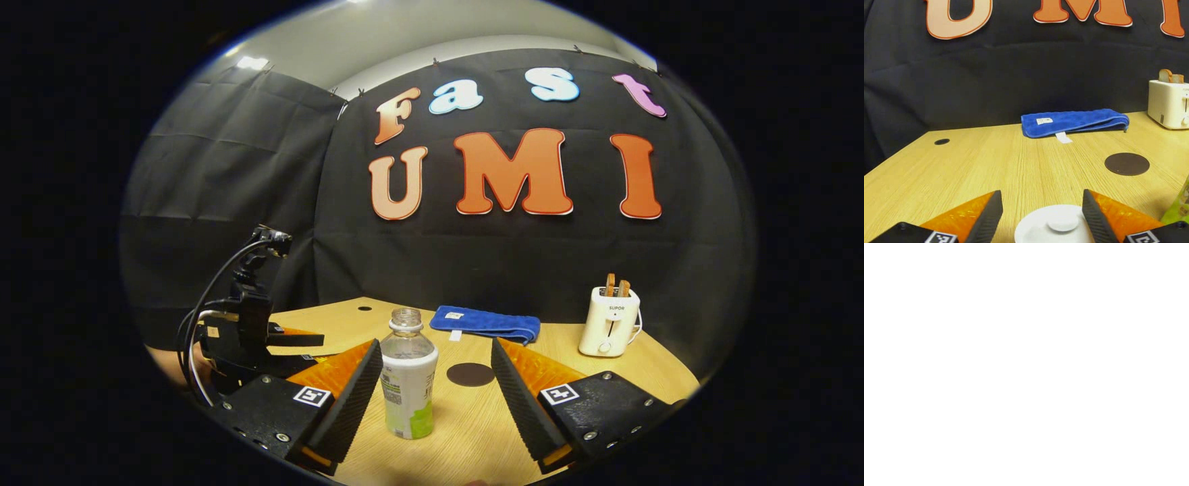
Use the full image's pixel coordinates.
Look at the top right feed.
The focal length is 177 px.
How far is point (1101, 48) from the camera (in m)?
0.536
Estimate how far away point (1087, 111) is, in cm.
62.4
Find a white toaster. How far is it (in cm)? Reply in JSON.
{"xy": [1171, 103], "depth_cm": 39.9}
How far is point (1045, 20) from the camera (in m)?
0.498
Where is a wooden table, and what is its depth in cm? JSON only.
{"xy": [962, 167], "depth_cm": 36.7}
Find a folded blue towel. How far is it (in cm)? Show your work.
Position in the image: (1073, 121)
Edge pixels: (1022, 130), (1128, 123)
Apparent span = sqrt((1128 - 1022)^2 + (130 - 123)^2) = 106 px
True span: about 32.5 cm
Distance = focal length * true span / apparent span = 177 * 32.5 / 106 = 54.3 cm
